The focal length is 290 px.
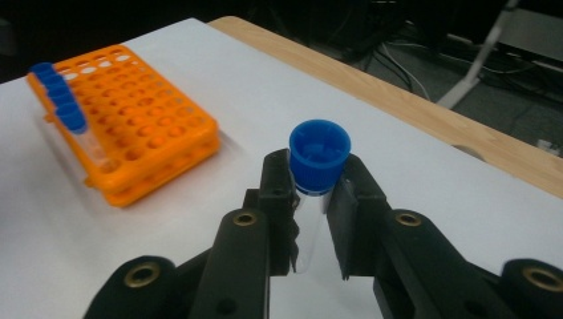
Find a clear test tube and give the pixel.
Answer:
[310,219]

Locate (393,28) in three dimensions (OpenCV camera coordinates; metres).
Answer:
(0.721, -0.835, 1.836)

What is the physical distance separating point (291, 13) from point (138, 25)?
2.674 feet

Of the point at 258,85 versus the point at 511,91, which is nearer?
the point at 258,85

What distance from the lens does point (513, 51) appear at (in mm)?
1629

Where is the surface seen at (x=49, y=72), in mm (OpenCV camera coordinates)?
(-187, -70, 231)

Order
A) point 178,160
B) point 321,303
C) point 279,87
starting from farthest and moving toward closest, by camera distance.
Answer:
point 279,87
point 178,160
point 321,303

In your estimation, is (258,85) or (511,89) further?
(511,89)

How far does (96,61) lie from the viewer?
0.379 meters

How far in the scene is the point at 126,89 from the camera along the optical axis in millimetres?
337

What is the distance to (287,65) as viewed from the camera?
0.462 m

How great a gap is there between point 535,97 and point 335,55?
1.027 meters

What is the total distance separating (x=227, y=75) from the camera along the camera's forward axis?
44.4 centimetres

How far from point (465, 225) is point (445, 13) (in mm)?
1497

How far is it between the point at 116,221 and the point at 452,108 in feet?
4.903

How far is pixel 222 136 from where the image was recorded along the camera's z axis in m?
0.352

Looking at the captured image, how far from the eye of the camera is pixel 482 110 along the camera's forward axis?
4.503 feet

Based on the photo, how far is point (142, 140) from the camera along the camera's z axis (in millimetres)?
278
